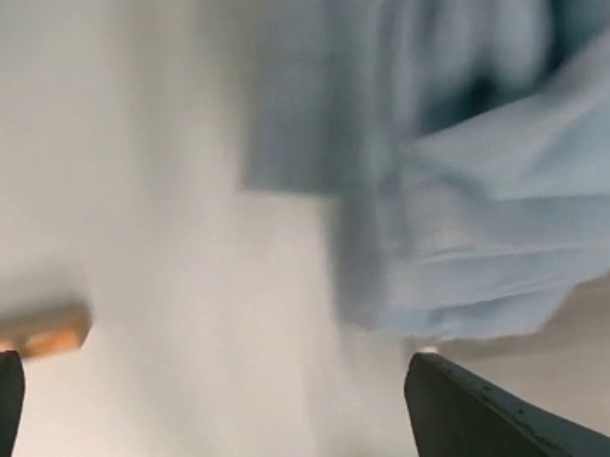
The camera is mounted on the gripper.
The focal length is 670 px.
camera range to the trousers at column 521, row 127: 16.8 centimetres
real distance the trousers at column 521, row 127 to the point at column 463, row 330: 7.2 centimetres
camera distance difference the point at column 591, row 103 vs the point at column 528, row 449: 7.2 centimetres
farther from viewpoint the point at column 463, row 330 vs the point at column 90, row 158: The point at column 90, row 158
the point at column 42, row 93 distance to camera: 28.4 centimetres
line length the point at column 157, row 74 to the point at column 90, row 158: 4.8 centimetres
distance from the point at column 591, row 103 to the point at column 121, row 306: 22.2 centimetres
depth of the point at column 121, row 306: 31.3 centimetres
